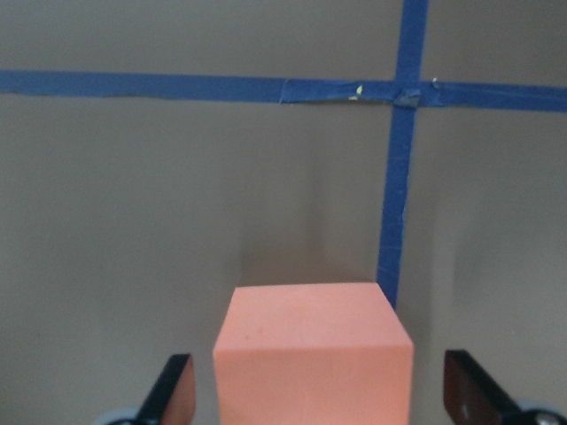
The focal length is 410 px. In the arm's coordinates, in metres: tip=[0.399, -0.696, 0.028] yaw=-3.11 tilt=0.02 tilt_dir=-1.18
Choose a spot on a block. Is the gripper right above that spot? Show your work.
Block: at (312, 350)
Going straight down, the gripper lands at: (316, 361)
Offset right in the picture ≈ -0.003 m
Offset up in the picture ≈ 0.022 m
Picture right, in the arm's axes = (cos(yaw), sin(yaw)) = (cos(-3.11), sin(-3.11)) = (-1.000, -0.032)
Picture up, in the arm's axes = (-sin(yaw), cos(yaw)) = (0.032, -1.000)
Move = offset right × picture right + offset up × picture up = -0.003 × (-1.000, -0.032) + 0.022 × (0.032, -1.000) = (0.004, -0.022) m
New position = tip + move = (0.399, -0.696) + (0.004, -0.022) = (0.403, -0.718) m
Length of the move = √(0.004² + (-0.022)²) = 0.022 m
Lined up (within 0.02 m)? 0.022 ≥ 0.02, so no
